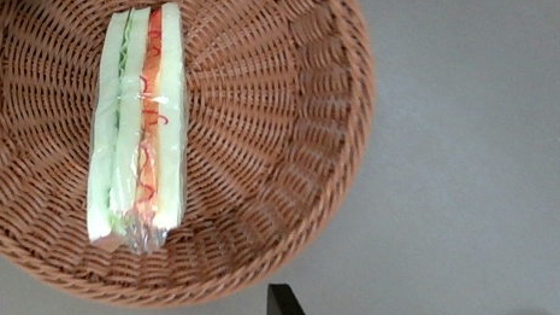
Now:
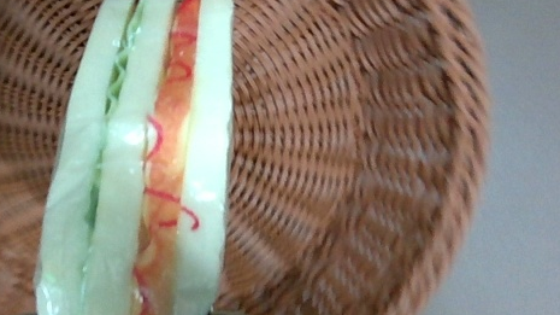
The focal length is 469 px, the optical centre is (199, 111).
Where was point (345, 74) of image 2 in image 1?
[283, 48]
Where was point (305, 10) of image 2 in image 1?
[254, 3]
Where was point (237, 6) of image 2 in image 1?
[205, 1]
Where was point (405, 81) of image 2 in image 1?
[321, 51]
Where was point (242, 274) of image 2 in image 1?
[214, 197]
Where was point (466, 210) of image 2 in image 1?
[361, 138]
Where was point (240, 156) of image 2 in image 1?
[209, 107]
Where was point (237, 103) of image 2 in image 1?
[206, 68]
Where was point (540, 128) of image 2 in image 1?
[426, 87]
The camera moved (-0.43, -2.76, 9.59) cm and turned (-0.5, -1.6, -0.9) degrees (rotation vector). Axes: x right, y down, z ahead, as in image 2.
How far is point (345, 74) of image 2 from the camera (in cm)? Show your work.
Match in image 1: (283, 48)
Lens distortion: small
Without the rotation = (283, 48) rotated by (0.5, 1.6, 0.9) degrees = (298, 45)
Shift in x = 298 - 345 = -47 px
Pixels from centre = 298 - 199 = 99 px
Depth = (focal length * move right - pixels from centre * move ahead) / shift = (469 * (-0.43) - 99 * 9.59) / (-47) = (-201.67 - 949.41) / (-47) = -1151.08 / (-47) = 24.5 cm
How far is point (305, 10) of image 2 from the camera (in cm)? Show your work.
Match in image 1: (254, 3)
Lens distortion: small
Without the rotation = (254, 3) rotated by (0.5, 1.6, 0.9) degrees = (269, -1)
Shift in x = 269 - 305 = -36 px
Pixels from centre = 269 - 199 = 70 px
Depth = (focal length * move right - pixels from centre * move ahead) / shift = (469 * (-0.43) - 70 * 9.59) / (-36) = (-201.67 - 671.3) / (-36) = -872.97 / (-36) = 24.2 cm
